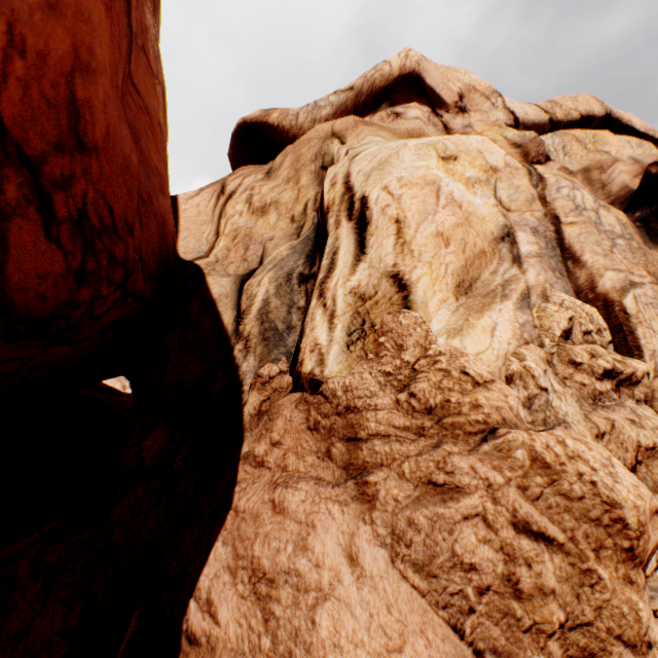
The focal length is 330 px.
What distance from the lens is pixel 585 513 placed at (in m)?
2.38

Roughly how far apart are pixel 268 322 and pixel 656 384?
5.22 m

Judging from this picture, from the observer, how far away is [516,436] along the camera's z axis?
8.90 ft

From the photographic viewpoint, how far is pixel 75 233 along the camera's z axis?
3.83 metres

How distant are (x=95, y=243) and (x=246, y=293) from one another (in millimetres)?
2390

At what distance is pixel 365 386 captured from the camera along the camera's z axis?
12.3ft

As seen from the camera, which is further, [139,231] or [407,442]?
[139,231]

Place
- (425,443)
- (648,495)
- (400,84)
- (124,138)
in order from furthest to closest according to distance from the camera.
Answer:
(400,84)
(124,138)
(425,443)
(648,495)

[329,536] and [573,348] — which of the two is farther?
[573,348]

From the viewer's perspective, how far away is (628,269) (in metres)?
4.93

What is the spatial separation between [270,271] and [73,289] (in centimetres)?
293

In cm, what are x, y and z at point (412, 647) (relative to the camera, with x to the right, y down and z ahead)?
(60, 229, 237)

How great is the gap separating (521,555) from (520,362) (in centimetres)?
199

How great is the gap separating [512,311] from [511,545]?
2835 millimetres

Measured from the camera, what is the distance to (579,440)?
104 inches

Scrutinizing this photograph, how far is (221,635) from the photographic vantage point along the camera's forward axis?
8.77 feet

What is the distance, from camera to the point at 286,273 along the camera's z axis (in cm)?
597

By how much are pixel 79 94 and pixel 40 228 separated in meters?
1.41

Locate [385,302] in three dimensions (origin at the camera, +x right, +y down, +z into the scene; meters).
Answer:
(0.72, -0.34, 4.25)

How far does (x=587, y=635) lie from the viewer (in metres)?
2.29

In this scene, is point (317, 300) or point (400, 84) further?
point (400, 84)

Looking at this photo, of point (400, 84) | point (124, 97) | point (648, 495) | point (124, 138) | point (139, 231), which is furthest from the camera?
point (400, 84)

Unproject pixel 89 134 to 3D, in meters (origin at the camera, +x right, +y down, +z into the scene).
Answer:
(-2.56, -2.09, 3.52)
